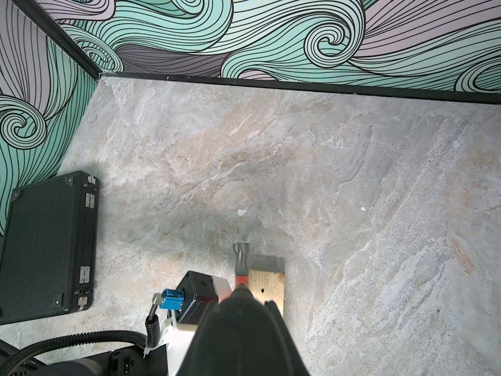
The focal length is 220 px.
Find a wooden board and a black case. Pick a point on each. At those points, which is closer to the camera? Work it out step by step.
Wooden board: at (265, 283), depth ≈ 39.3 cm
Black case: at (45, 272), depth ≈ 46.6 cm
Depths: 39.3 < 46.6
Answer: wooden board
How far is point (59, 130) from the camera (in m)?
0.661
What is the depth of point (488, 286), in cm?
36.4
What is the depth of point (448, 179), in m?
0.419
